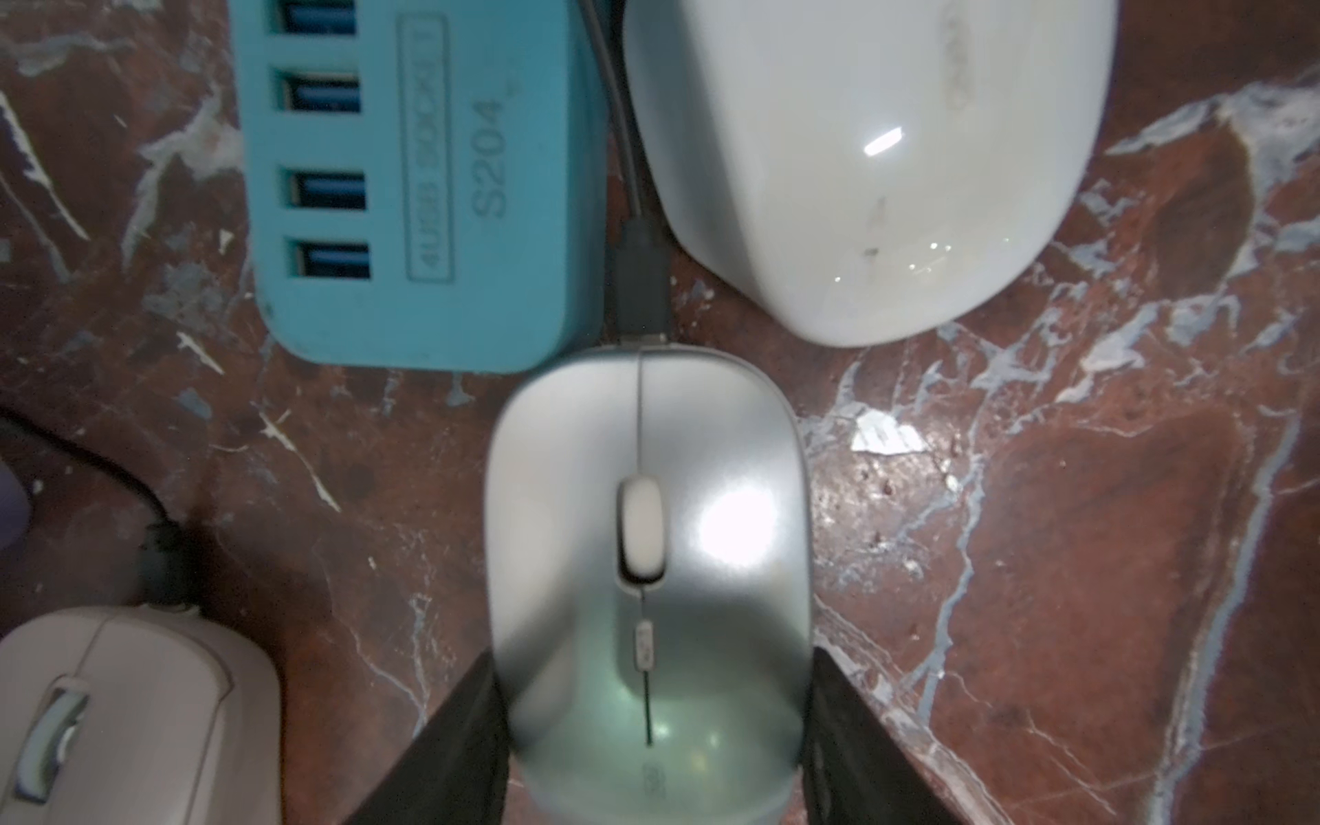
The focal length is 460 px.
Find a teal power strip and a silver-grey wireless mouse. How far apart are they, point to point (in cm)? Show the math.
Teal power strip: pixel (423, 115), depth ≈ 6.7 cm
Silver-grey wireless mouse: pixel (648, 502), depth ≈ 7.4 cm
Offset across the image ≈ 6.3 cm
Depth offset = 7.4 - 6.7 = 0.7 cm
Straight-line distance = √(offset across the image² + depth offset²) = √(6.3² + 0.7²) = 6.3 cm
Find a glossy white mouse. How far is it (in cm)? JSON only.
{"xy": [868, 141], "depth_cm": 6.2}
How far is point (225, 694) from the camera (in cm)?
10.3
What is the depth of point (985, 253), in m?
0.072
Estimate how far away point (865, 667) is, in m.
0.110
